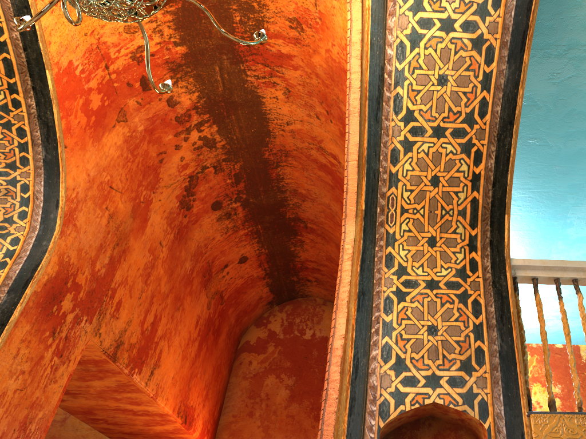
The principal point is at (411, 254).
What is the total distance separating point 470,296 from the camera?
11.0 feet

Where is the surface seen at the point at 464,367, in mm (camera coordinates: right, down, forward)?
(348, 709, 3042)

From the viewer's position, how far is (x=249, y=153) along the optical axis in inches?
216

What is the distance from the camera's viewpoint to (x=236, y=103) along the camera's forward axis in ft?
16.2

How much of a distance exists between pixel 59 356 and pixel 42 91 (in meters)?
1.85

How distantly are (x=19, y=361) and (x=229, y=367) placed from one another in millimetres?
4345

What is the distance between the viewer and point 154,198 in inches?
186

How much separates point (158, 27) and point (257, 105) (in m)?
1.18

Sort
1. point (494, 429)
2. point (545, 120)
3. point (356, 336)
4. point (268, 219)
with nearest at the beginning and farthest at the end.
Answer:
point (494, 429) < point (356, 336) < point (545, 120) < point (268, 219)

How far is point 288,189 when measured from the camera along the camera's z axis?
240 inches

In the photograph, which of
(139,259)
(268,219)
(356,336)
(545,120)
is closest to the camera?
(356,336)

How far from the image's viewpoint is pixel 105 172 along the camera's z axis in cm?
392

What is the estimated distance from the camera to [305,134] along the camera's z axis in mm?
5280

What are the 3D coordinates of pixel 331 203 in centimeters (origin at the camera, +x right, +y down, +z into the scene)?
(-98, -63, 600)

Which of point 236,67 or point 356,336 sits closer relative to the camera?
point 356,336

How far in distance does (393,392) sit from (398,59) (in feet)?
7.14

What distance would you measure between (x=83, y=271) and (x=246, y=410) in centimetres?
404

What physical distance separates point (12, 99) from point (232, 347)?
478 centimetres

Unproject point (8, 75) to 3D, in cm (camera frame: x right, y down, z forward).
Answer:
(-271, -120, 326)

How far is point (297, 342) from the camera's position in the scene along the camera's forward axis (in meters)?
7.78

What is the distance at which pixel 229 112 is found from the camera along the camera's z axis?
196 inches

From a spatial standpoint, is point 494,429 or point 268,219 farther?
point 268,219

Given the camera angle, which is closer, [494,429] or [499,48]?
[494,429]
